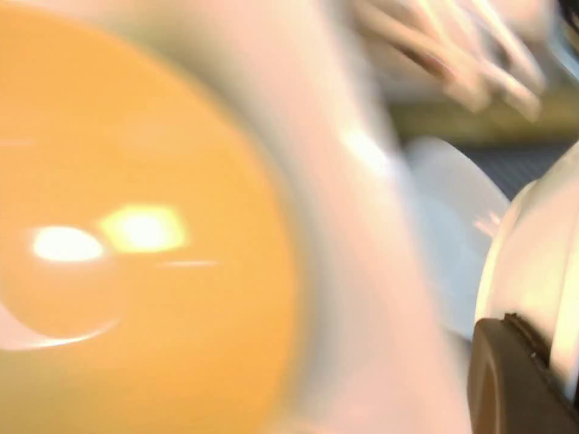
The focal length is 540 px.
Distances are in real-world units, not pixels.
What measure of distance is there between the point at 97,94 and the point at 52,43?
1.25 inches

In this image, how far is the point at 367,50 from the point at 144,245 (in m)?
0.20

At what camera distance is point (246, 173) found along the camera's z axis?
29.3cm

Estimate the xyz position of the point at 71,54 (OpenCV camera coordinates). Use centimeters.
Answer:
(-10.3, -7.7, 26.6)

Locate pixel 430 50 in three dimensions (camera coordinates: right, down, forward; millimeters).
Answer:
(92, -109, 352)

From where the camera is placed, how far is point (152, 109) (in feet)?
0.95

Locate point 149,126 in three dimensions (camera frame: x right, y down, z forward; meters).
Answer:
(-0.074, -0.048, 0.297)

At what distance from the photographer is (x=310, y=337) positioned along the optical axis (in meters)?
0.33

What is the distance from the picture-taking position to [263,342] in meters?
0.27

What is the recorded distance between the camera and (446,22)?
0.34m

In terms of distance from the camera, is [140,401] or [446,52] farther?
[446,52]

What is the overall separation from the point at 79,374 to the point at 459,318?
0.892ft

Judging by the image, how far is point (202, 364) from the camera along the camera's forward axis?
0.888ft

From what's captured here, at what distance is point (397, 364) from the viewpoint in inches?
10.44

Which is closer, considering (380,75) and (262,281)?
(262,281)

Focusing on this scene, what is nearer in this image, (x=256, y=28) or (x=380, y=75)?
(x=256, y=28)

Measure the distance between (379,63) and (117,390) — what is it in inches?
10.22

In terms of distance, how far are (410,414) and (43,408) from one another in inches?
6.63

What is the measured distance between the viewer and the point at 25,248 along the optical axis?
0.937 ft

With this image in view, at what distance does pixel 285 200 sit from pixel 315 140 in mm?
52

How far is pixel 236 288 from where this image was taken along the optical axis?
0.29m
